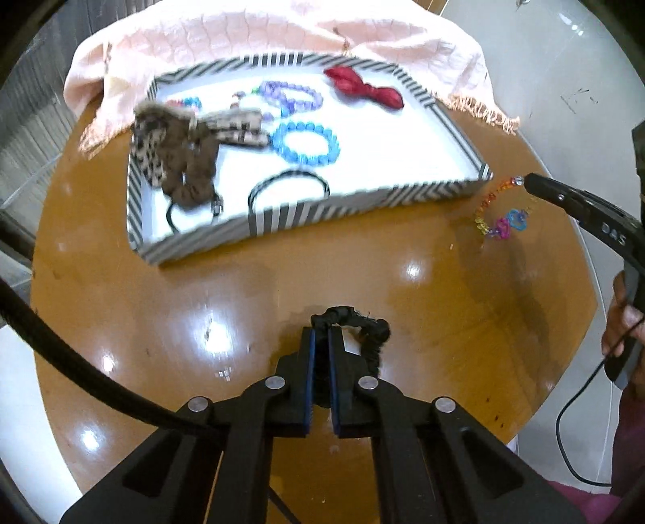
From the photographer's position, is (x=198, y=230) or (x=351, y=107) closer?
(x=198, y=230)

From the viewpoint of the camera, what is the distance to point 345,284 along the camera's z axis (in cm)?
17.4

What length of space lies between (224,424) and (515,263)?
11.95 inches

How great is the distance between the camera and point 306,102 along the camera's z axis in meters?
0.216

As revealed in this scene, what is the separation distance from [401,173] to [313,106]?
0.119 meters

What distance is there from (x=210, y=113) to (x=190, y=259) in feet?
0.426

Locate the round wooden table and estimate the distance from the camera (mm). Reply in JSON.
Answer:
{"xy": [403, 290], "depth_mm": 181}

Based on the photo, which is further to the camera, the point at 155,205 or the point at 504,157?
the point at 504,157

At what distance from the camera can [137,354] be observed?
0.422 ft

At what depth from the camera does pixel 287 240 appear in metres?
0.176

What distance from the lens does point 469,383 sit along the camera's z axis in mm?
166

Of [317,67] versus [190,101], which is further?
[317,67]

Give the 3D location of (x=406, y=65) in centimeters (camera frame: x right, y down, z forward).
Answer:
(14.4, -35.4, 29.8)

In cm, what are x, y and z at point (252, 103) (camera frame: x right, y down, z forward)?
(-7.5, -17.8, 21.3)

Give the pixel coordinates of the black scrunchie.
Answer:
[365, 329]

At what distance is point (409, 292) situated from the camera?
0.596ft

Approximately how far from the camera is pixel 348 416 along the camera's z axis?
0.218ft

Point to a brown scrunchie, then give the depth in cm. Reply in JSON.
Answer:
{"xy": [182, 157], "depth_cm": 14.7}

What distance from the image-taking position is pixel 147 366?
0.420 feet

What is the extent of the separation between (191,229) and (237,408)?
104 millimetres
